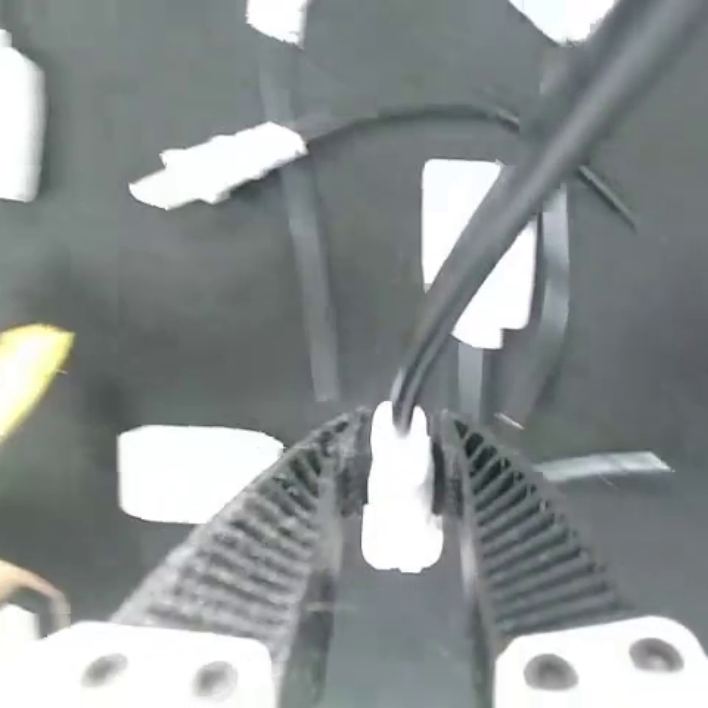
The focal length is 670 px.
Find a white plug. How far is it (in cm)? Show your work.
Location: (11, 81)
Opposite edges: (10, 39), (10, 199)
Size in the image = 199 - 39 = 160 px
Real size ~ 5.9 cm
Depth = focal length * real size / size in the image = 670 * 5.9 / 160 = 24.7 cm
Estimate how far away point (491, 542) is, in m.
0.096
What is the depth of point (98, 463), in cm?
25.8
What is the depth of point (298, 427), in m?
0.251
